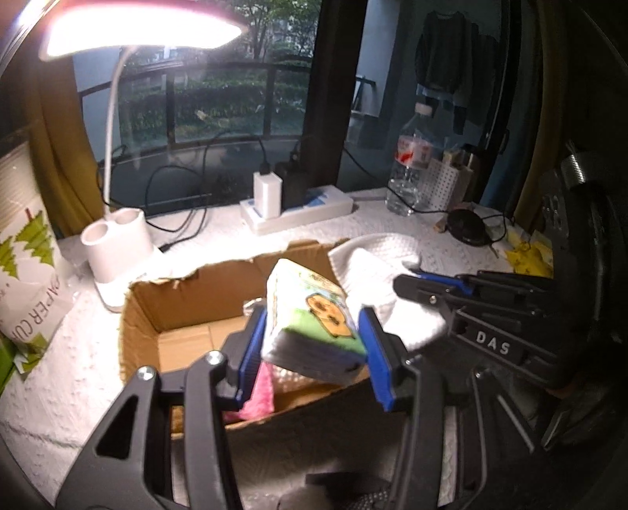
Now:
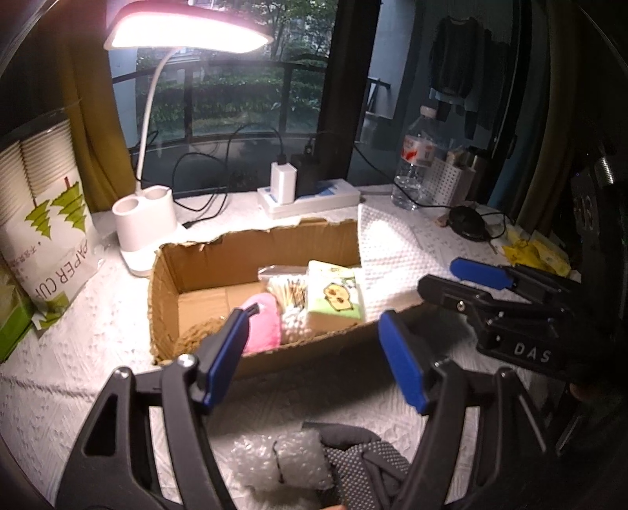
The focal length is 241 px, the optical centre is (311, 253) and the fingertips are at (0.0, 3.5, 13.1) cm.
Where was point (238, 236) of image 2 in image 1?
[217, 268]
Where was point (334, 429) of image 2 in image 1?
[340, 478]
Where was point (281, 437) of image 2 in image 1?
[284, 492]
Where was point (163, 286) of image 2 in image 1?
[136, 332]
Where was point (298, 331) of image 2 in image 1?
[292, 379]
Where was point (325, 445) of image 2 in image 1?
[333, 499]
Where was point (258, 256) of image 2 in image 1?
[242, 287]
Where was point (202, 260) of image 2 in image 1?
[179, 298]
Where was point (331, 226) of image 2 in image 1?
[325, 248]
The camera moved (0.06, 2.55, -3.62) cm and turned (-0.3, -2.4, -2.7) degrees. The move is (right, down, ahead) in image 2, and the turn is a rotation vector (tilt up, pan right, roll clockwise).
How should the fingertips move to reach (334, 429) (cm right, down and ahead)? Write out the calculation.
Match in image 1: (340, 478)
Lens distortion: too large to triangulate
Depth by eye ≈ 14.4 cm
Right of the camera ≈ 1.7 cm
Down from the camera ≈ 13.2 cm
From the fingertips = (right, down, depth) − fingertips = (1.7, 13.2, 14.4) − (0.0, 3.5, 13.1) = (1.7, 9.7, 1.3) cm
Between the fingers? no
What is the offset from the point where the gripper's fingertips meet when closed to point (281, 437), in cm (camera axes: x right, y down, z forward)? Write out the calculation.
Match in image 1: (284, 492)
Lens distortion: too large to triangulate
Depth by eye ≈ 12.5 cm
Right of the camera ≈ -2.0 cm
Down from the camera ≈ 12.3 cm
From the fingertips = (right, down, depth) − fingertips = (-2.0, 12.3, 12.5) − (0.0, 3.5, 13.1) = (-2.0, 8.8, -0.6) cm
Between the fingers? no
